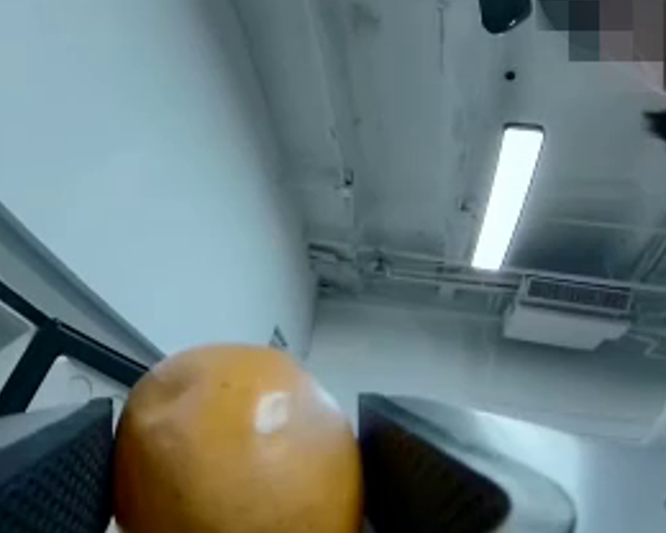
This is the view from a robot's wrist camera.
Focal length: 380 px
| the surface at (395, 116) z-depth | 2420 millimetres |
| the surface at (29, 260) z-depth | 1047 millimetres |
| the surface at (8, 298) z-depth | 419 millimetres |
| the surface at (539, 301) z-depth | 3002 millimetres |
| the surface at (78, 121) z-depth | 1025 millimetres |
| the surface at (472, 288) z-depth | 3445 millimetres |
